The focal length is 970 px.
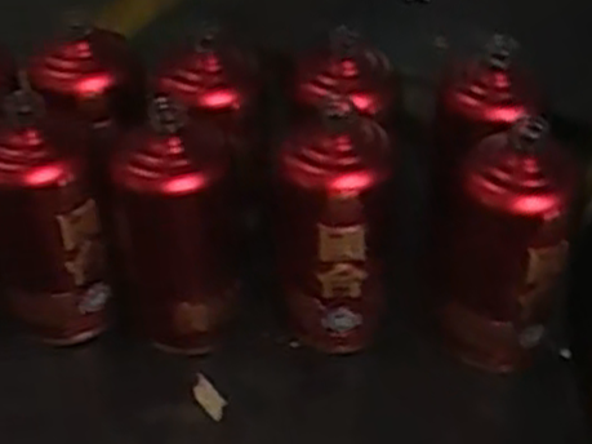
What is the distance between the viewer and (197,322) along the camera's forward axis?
2.264 feet

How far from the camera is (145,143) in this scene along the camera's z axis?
0.63 metres

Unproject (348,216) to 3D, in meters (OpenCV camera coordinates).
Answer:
(0.034, -0.004, 0.623)

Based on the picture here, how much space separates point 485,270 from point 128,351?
0.27 metres

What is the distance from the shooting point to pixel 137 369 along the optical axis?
703 millimetres

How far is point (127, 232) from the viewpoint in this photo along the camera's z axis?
670 mm

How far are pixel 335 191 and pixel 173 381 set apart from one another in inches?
7.58

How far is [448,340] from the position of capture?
0.65 metres

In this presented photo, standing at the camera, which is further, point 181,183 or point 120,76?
point 120,76

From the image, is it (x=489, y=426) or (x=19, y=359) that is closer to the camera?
(x=489, y=426)

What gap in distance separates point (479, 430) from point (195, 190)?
0.786 feet

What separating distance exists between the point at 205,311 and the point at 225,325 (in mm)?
19

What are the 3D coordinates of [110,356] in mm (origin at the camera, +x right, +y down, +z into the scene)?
(-135, 98, 714)

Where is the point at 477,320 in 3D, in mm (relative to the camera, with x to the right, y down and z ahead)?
(121, 65, 641)

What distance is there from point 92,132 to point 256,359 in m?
0.21

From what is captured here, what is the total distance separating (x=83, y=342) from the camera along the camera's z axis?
72.0cm

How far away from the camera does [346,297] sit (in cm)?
66.4

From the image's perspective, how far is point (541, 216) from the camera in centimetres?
59.6

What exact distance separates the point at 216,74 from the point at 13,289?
21.2 centimetres

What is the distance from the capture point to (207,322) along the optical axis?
0.69m

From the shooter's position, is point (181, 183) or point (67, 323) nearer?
point (181, 183)
